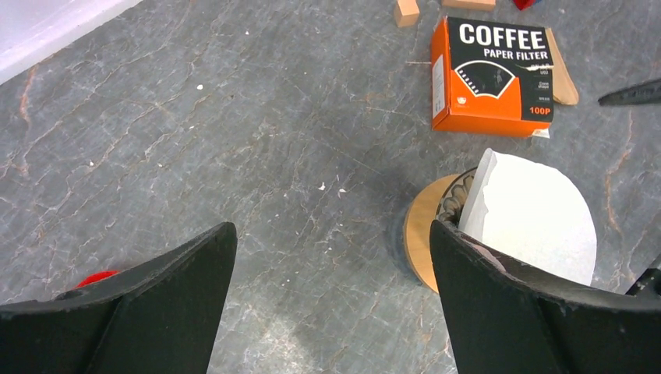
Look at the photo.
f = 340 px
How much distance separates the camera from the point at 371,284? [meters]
Estimated at 0.398 m.
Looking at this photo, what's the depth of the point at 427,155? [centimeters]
It's 43.6 cm away.
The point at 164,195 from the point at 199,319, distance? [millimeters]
It's about 333 mm.
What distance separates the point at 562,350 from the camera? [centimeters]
It's about 6.2 cm away.
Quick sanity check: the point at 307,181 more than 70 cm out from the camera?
No.
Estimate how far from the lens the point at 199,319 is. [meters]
0.108 m or so.
